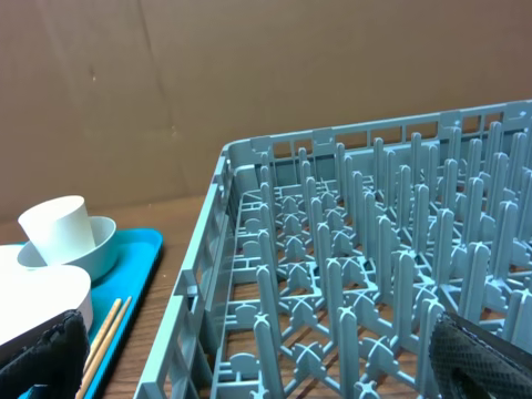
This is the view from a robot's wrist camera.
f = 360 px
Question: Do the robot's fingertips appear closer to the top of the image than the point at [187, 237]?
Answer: no

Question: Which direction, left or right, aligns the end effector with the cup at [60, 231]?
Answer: left

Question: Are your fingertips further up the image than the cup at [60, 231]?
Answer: no

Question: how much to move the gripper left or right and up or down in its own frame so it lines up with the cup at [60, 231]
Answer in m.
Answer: left: 0.238 m, down: 0.143 m

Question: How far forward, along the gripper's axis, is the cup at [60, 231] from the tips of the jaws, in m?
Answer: around 0.300 m

